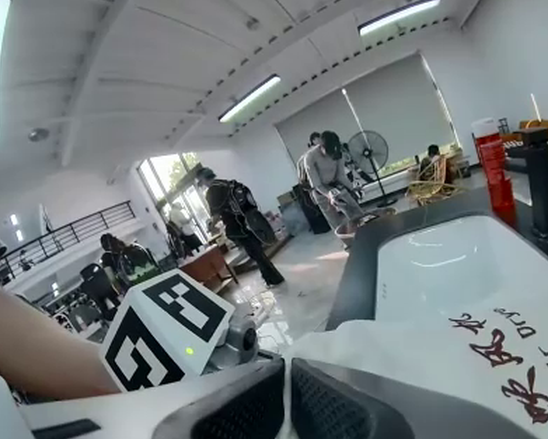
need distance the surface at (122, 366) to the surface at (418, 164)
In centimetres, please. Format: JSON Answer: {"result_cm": 486.3}
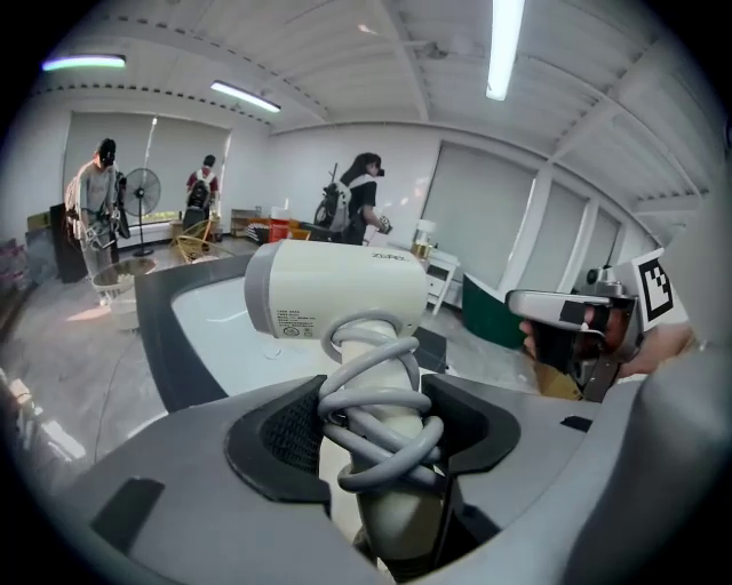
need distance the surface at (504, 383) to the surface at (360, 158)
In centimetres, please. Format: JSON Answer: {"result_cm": 252.2}
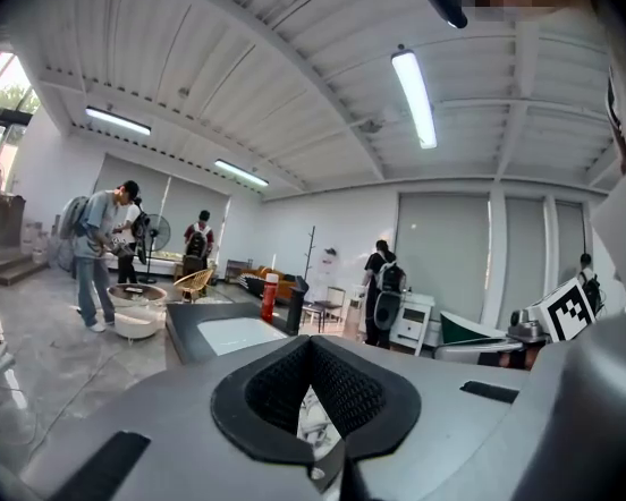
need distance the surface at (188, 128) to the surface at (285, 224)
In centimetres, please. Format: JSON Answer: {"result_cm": 307.5}
